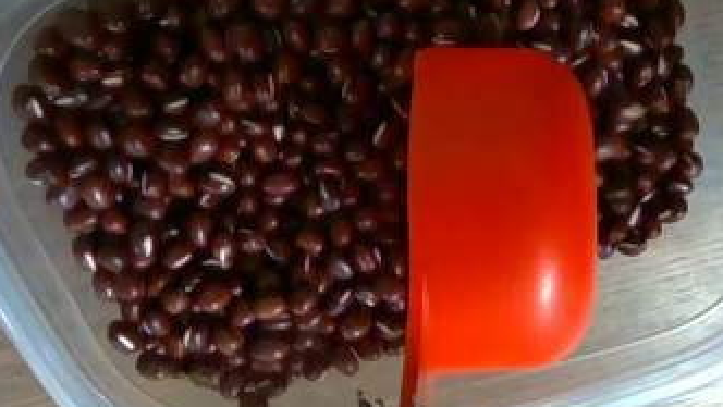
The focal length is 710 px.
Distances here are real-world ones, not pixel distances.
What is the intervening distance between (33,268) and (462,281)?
85mm

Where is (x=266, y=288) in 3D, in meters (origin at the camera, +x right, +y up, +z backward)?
(-0.020, -0.018, -0.155)

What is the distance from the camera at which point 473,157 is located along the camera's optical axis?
109 mm

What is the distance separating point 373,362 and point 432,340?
55mm

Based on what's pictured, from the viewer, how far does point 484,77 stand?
117 millimetres

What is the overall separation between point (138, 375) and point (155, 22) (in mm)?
76

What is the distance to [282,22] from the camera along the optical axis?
5.47 inches

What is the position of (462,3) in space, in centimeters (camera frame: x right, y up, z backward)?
(2.1, 4.0, -14.0)

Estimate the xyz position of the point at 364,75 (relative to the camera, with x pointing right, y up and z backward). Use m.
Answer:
(0.001, 0.026, -0.142)

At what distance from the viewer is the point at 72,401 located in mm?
146

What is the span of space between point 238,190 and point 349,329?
0.127 ft

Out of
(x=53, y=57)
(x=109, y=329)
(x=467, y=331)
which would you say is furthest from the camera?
(x=109, y=329)

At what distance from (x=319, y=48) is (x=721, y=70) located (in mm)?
115

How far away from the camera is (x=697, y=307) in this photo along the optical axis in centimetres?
21.4

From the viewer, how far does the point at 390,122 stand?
0.472ft

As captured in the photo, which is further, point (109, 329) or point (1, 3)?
point (109, 329)

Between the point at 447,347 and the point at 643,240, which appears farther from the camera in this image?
the point at 643,240

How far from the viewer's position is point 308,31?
0.455 feet

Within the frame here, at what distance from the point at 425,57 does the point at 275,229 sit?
0.053 meters

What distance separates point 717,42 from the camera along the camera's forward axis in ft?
0.591

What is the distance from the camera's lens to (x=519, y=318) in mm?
108

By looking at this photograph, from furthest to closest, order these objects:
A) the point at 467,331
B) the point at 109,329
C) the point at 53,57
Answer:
the point at 109,329 → the point at 53,57 → the point at 467,331

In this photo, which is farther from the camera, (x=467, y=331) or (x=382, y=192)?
(x=382, y=192)
